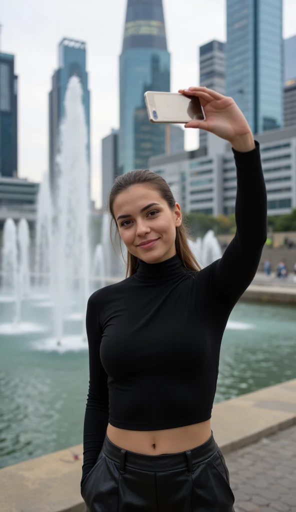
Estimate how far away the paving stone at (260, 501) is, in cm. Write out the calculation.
Endpoints: (252, 502), (269, 502)
Physical size ≈ 11.4 cm
Size in pixels = 269 − 252 = 17 px
Focal length ≈ 480 px
Distance from the camera = focal length × physical size / size in pixels = 480 × 11.4 / 17 = 321.9 cm
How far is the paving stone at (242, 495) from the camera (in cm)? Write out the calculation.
Endpoints: (234, 497), (250, 497)
Physical size ≈ 11.4 cm
Size in pixels = 250 − 234 = 16 px
Distance from the camera = focal length × physical size / size in pixels = 480 × 11.4 / 16 = 342.0 cm
